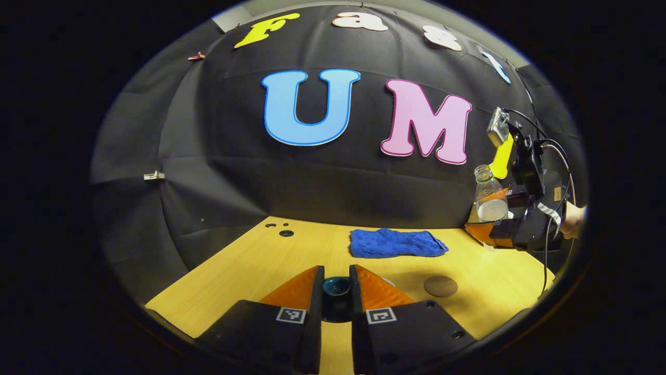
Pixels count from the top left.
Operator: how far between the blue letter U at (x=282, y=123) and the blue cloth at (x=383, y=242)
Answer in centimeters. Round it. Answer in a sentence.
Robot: A string stretched from the blue letter U at (x=282, y=123) to the blue cloth at (x=383, y=242) would measure 57 cm.
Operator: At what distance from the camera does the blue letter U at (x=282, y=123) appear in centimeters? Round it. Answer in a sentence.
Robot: In camera coordinates, the blue letter U at (x=282, y=123) has a depth of 50 cm.
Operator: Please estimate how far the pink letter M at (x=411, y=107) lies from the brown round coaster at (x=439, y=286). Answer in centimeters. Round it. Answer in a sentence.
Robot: The distance separating the pink letter M at (x=411, y=107) and the brown round coaster at (x=439, y=286) is roughly 62 cm.
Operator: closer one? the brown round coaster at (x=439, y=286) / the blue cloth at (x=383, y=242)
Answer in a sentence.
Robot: Of the brown round coaster at (x=439, y=286) and the blue cloth at (x=383, y=242), the camera is closer to the brown round coaster.
